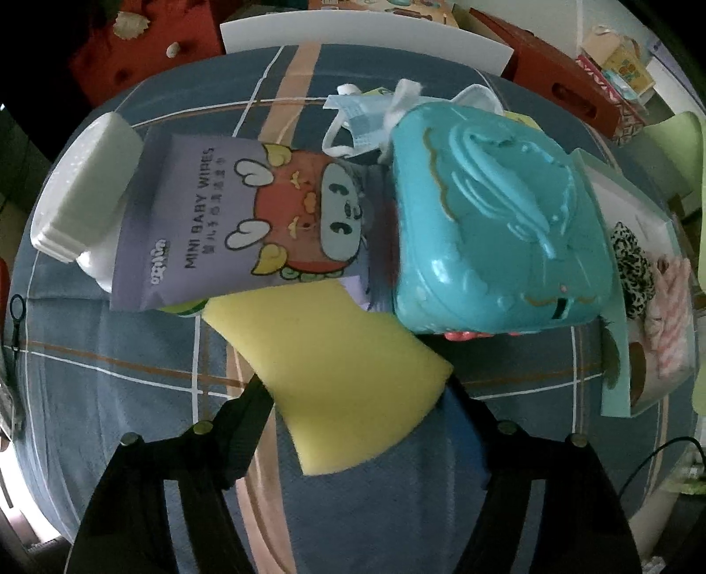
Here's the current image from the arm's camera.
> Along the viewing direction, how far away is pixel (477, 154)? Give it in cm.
~6.0 cm
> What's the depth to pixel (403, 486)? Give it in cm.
~11.5 cm
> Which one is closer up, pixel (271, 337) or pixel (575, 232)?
pixel (575, 232)
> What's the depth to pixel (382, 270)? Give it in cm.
~8.9 cm
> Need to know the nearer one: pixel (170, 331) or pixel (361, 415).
pixel (361, 415)
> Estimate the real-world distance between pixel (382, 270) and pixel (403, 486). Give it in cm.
~11.0 cm
